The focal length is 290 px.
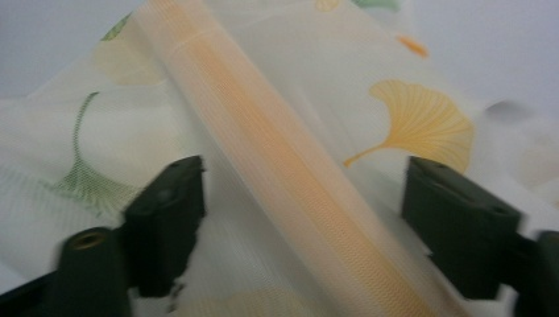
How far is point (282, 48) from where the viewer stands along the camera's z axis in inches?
7.03

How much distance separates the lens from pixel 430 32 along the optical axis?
7.73 inches

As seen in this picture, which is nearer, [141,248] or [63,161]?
[141,248]

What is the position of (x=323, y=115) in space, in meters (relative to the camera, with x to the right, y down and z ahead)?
(0.026, -0.025, 0.164)

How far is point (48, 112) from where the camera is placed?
0.549ft

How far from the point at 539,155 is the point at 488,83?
0.170 feet

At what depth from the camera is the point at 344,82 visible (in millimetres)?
170

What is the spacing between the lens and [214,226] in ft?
0.419

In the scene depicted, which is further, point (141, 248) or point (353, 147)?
point (353, 147)

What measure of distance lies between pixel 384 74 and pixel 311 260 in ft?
0.395

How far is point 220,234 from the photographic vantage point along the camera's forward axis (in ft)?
0.410

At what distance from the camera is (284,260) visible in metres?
0.115

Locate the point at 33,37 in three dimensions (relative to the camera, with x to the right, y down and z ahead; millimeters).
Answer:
(-182, -90, 211)

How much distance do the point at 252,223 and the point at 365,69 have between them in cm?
11.6

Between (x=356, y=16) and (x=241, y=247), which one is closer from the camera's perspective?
(x=241, y=247)

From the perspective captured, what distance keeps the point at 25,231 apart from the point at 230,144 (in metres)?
0.100

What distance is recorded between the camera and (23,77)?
19.4cm
